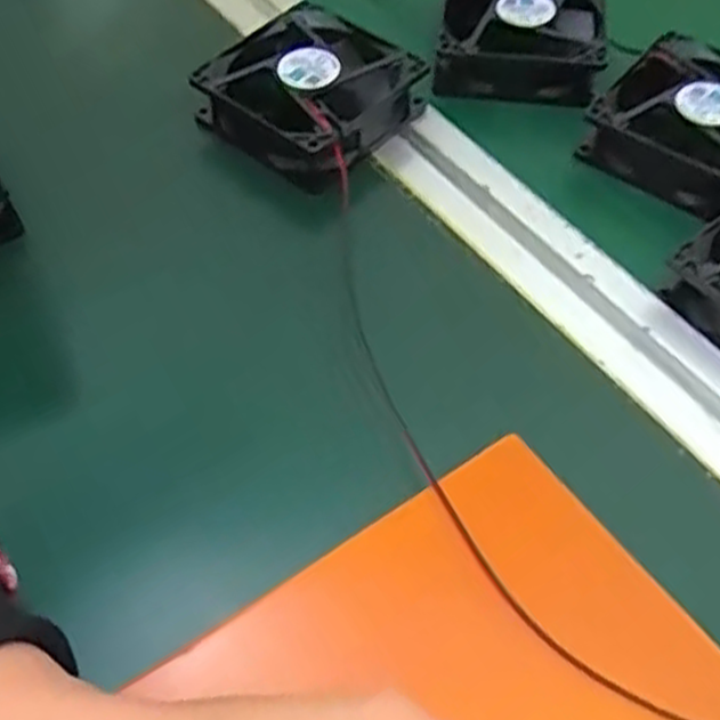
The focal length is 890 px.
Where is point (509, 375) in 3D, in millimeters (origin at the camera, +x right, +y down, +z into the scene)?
(75, 8, 451)

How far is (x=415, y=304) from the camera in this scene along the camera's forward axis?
1.481 feet

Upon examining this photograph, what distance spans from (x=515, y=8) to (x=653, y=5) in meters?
0.207

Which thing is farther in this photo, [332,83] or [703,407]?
[332,83]

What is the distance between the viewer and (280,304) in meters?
0.509

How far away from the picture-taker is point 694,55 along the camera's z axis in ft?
1.381

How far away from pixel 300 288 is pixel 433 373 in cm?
8.7

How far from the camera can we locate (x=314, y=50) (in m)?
0.408

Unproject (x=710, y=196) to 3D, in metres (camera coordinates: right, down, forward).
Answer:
(0.152, -0.071, 0.391)

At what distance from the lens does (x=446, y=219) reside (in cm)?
38.4

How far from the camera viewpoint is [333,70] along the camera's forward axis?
406 mm

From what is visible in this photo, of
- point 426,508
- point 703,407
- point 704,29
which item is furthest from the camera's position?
point 704,29

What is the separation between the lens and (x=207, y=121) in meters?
0.426

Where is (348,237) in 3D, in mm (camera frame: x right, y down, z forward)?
(-6, -60, 442)

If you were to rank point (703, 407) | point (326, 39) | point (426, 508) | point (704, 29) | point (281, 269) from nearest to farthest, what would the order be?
point (426, 508) < point (703, 407) < point (326, 39) < point (281, 269) < point (704, 29)

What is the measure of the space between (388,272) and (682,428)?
0.172 m

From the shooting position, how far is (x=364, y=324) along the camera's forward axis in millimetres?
461

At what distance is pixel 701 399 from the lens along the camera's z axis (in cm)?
33.1

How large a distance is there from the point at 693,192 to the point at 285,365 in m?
0.243

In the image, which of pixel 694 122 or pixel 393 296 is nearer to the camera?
pixel 694 122

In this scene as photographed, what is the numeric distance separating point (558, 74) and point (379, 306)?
0.459 feet

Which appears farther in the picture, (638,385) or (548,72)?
(548,72)

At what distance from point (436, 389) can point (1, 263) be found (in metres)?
0.220
